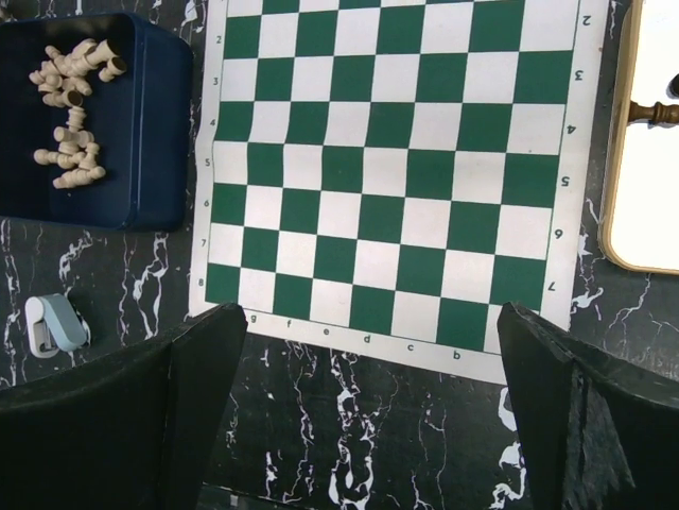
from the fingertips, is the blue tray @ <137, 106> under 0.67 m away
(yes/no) yes
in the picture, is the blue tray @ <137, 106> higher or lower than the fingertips higher
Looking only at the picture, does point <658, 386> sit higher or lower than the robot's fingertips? lower
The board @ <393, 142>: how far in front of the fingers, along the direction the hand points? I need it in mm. 220 mm
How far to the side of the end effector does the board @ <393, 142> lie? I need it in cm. 1.1 cm right
